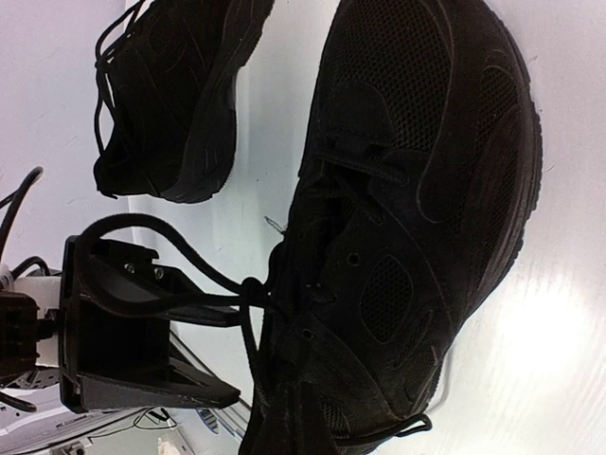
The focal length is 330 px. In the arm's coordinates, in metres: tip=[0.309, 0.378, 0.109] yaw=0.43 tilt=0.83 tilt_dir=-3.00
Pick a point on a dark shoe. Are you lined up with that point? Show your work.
Dark shoe: pixel (171, 68)
Where the gripper would land if lowered straight down: (342, 365)
Gap right in the picture ≈ -0.170 m
Gap up in the picture ≈ 0.133 m
Picture right, in the arm's axes = (cos(yaw), sin(yaw)) = (cos(0.43), sin(0.43)) = (0.909, 0.417)
Picture up, in the arm's axes = (-sin(yaw), cos(yaw)) = (-0.417, 0.909)
Move = gap right × picture right + gap up × picture up = -0.170 × (0.909, 0.417) + 0.133 × (-0.417, 0.909) = (-0.210, 0.050) m
New position = tip + move = (0.309, 0.378) + (-0.210, 0.050) = (0.099, 0.428) m
Length of the move = √((-0.210)² + 0.050²) = 0.216 m
Lined up (within 0.02 m)? 0.216 ≥ 0.02, so no
